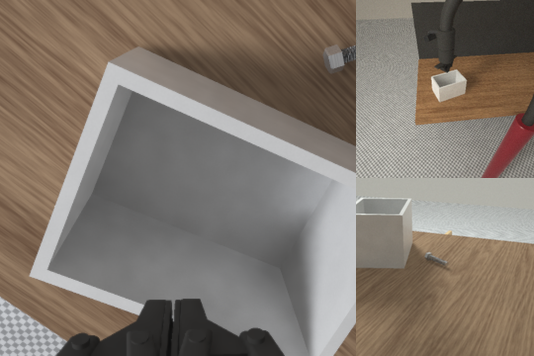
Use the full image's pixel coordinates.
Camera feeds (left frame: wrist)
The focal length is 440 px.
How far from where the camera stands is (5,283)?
29.9cm

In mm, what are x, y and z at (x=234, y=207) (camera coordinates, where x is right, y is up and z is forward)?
(35, -18, 271)

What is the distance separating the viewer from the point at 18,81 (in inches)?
9.95

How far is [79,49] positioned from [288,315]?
0.185m

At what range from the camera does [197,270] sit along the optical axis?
24.0 centimetres

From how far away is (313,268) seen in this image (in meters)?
0.241

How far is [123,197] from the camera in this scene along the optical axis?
0.271 m

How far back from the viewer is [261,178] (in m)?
0.264

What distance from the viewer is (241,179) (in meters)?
0.264

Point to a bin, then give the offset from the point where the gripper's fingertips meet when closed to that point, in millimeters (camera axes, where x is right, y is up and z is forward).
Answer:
[224, 210], offset (29, 27, 136)

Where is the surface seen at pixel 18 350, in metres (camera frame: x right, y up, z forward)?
(-0.476, -0.516, 1.347)

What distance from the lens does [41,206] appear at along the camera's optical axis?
0.279 meters

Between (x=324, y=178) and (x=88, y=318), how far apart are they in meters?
0.184
